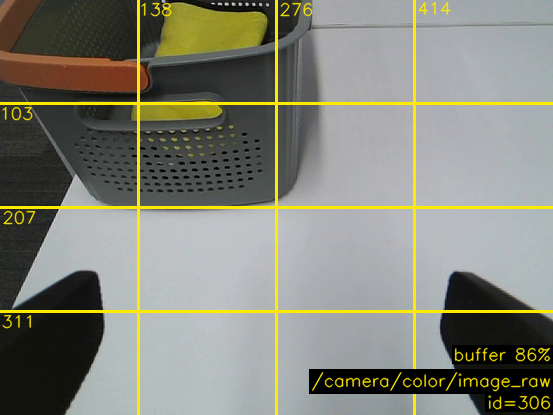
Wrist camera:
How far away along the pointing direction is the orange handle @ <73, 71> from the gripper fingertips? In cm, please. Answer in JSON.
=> {"result_cm": 19.3}
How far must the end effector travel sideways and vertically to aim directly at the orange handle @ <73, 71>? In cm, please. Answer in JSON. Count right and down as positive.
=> {"right_cm": -13.0, "down_cm": -4.4}
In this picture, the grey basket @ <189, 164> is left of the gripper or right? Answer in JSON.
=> {"result": "left"}
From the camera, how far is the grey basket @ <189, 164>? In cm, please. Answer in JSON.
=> {"result_cm": 36.5}
